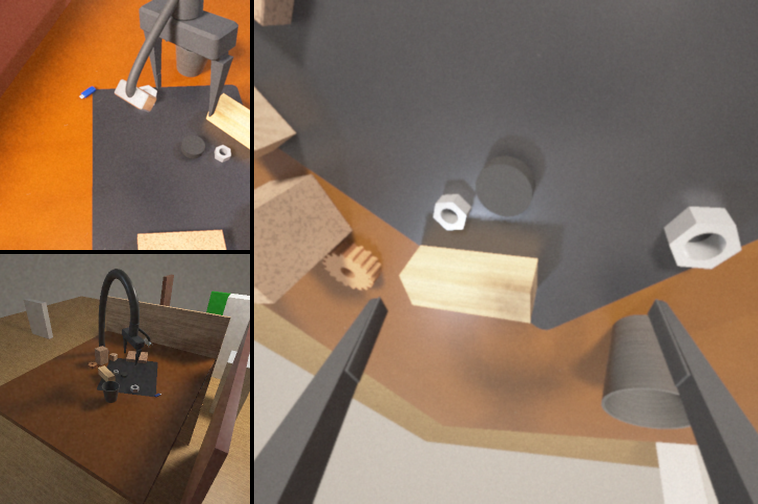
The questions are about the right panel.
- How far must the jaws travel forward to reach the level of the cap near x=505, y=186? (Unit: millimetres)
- 111 millimetres.
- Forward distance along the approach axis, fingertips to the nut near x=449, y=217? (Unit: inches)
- 5.0 inches.
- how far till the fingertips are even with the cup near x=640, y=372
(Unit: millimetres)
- 32 millimetres.
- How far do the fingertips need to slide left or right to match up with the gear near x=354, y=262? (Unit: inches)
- Left 6.8 inches.
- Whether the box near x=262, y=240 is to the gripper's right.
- No.
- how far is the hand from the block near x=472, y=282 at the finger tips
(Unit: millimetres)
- 134 millimetres.
